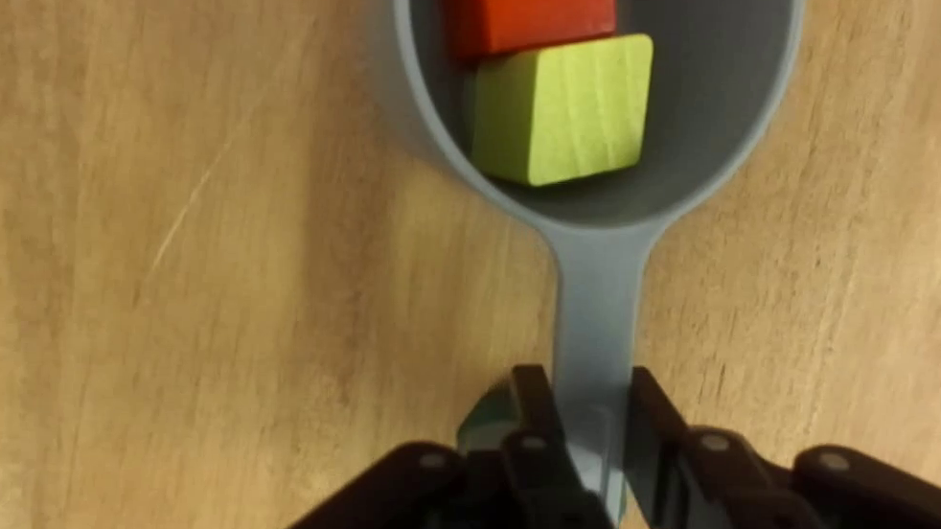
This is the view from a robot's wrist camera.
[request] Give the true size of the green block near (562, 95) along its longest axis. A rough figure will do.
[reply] Around 0.04 m.
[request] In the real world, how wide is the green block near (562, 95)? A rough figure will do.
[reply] Around 0.03 m.
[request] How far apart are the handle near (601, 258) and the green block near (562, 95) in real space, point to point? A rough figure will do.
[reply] Around 0.04 m.
